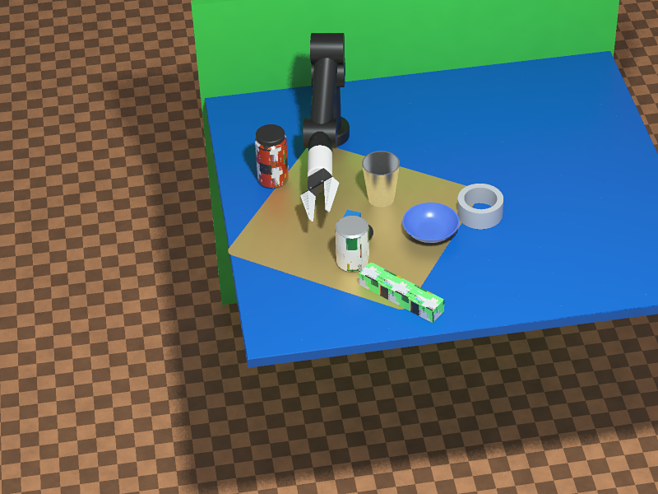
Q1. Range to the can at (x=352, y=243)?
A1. 3.75 m

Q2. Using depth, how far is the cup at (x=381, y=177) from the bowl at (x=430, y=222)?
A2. 0.16 m

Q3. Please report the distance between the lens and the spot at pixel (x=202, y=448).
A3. 4.41 m

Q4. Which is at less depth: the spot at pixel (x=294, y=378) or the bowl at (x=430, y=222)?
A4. the bowl at (x=430, y=222)

